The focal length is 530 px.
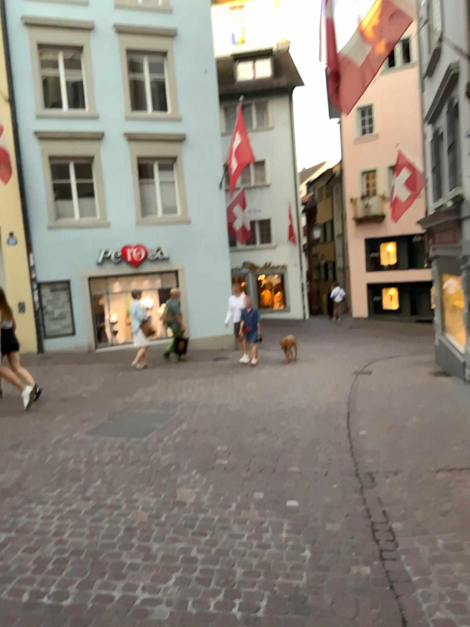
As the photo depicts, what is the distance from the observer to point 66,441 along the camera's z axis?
474 cm

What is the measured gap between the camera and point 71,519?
3.12m

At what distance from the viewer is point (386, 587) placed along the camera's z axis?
2.44 m

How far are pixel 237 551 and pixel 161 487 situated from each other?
3.29 ft

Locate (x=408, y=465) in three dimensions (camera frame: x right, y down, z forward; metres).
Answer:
(1.33, 1.21, 4.01)

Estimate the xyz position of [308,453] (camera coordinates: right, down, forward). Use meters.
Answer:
(0.62, 1.22, 4.38)

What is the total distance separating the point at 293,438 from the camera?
4.78 m

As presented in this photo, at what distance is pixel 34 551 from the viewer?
2.76m

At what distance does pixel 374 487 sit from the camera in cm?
363

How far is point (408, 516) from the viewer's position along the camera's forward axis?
3150 mm

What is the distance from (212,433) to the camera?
4941 millimetres

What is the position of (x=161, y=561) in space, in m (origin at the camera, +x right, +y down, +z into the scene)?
(-0.37, 1.29, 2.67)

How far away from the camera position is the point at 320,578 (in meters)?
2.53

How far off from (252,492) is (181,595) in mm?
1220
